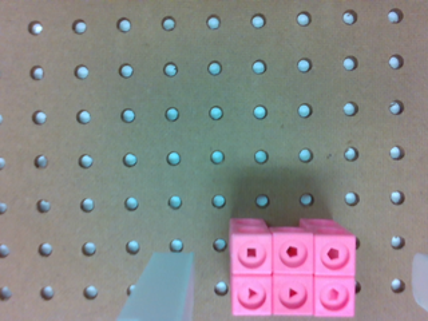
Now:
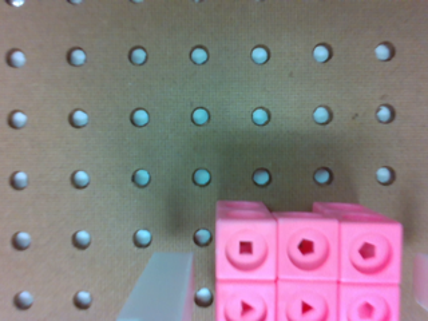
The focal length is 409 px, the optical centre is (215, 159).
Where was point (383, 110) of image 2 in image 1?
[349, 151]
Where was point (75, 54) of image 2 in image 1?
[127, 113]
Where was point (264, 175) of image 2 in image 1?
[264, 199]
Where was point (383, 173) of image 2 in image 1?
[350, 197]
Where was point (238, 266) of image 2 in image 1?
[246, 265]
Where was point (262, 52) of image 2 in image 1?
[261, 110]
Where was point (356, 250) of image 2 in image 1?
[325, 254]
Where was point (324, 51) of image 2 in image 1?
[306, 109]
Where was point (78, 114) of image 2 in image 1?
[129, 156]
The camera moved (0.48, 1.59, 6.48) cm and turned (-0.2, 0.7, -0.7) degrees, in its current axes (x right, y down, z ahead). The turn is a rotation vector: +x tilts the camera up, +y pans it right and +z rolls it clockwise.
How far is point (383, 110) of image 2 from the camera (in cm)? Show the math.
In image 1: (349, 151)
Lens distortion: small
Corrected for the turn = (349, 151) rotated by (0.2, -0.7, 0.7) degrees = (344, 151)
Disparity in y = 151 - 110 = 41 px
Pixels from centre = 151 - 159 = -8 px
Depth = (focal length * move down - pixels from centre * move ahead) / disparity = (409 * 1.59 - (-8) * 6.48) / 41 = (650.31 - (-51.84)) / 41 = 702.15 / 41 = 17.1 cm
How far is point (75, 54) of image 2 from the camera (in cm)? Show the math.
In image 1: (127, 113)
Lens distortion: small
Corrected for the turn = (127, 113) rotated by (0.2, -0.7, 0.7) degrees = (122, 110)
Disparity in y = 110 - 54 = 56 px
Pixels from centre = 110 - 159 = -49 px
Depth = (focal length * move down - pixels from centre * move ahead) / disparity = (409 * 1.59 - (-49) * 6.48) / 56 = (650.31 - (-317.52)) / 56 = 967.83 / 56 = 17.3 cm
